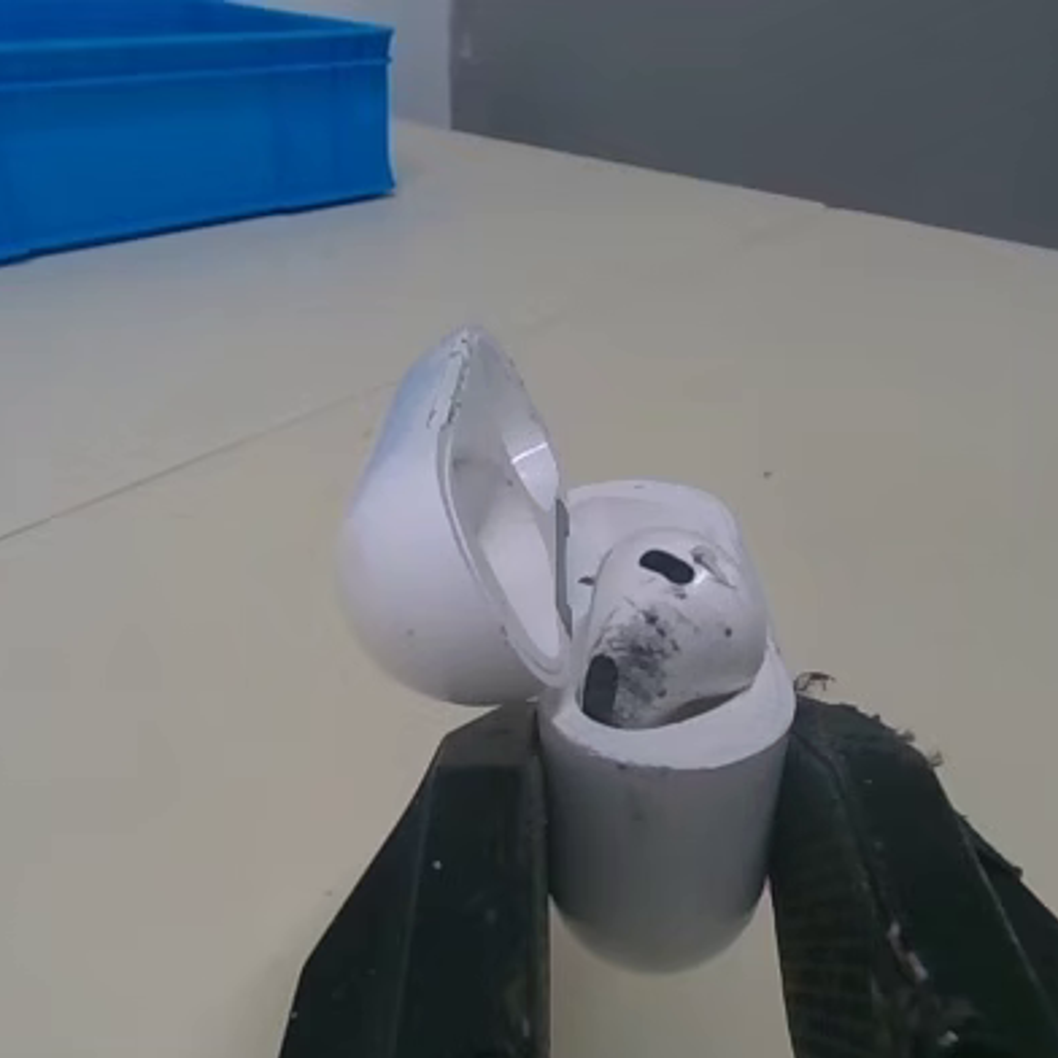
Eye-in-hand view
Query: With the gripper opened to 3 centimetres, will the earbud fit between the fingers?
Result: Yep.
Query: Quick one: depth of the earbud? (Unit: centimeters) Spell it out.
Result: Eight centimetres.
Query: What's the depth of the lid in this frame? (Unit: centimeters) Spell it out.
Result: Eight centimetres.
